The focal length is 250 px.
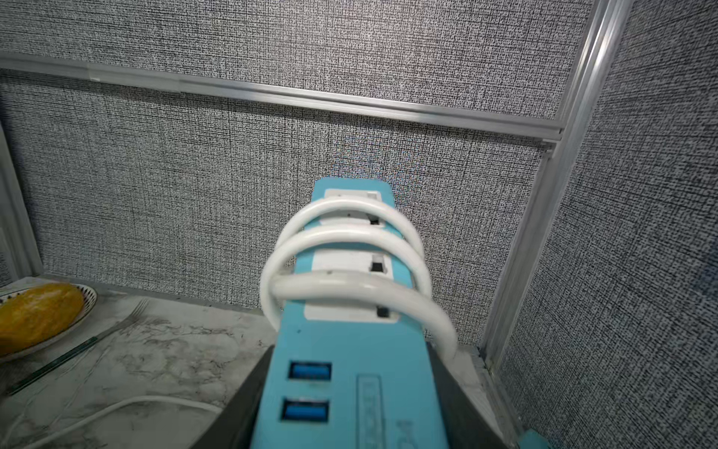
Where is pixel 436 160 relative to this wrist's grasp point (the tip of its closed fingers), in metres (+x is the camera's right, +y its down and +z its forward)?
(0.160, -0.153, 0.383)

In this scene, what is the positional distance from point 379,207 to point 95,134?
76.6 centimetres

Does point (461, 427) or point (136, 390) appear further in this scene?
point (136, 390)

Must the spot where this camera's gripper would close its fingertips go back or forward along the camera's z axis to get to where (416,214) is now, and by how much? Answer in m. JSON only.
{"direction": "forward", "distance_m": 0.414}

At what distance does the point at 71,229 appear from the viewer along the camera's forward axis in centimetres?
64.6

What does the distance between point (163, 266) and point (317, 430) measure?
74.5 cm

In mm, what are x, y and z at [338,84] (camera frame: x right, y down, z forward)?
(-21, -234, 470)

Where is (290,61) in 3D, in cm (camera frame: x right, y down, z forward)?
(-11.4, -27.6, 47.5)

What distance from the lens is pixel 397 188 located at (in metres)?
0.50

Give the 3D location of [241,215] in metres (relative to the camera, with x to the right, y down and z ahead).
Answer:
(-0.246, -0.006, 0.569)

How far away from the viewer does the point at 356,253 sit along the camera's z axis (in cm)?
10.5

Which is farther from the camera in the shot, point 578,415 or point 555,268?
point 555,268

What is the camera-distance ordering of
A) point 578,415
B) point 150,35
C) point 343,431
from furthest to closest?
point 150,35 → point 578,415 → point 343,431

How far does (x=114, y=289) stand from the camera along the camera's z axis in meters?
0.66

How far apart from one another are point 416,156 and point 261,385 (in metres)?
0.46

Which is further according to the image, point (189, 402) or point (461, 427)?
point (189, 402)

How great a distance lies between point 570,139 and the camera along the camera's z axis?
0.42 meters

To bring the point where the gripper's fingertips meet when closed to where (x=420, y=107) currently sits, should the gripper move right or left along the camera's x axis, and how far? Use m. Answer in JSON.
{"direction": "right", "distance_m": 0.120}

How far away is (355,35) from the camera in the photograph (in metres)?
0.45

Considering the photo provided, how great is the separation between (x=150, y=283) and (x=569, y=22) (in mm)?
1020

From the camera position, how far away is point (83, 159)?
589 mm

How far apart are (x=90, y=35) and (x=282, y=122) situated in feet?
1.39

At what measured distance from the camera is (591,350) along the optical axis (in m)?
0.38

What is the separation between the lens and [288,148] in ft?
1.70

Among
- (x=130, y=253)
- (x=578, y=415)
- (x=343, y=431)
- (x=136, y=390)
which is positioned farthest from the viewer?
(x=130, y=253)

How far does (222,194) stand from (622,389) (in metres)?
0.74

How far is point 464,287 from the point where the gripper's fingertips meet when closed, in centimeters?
50.1
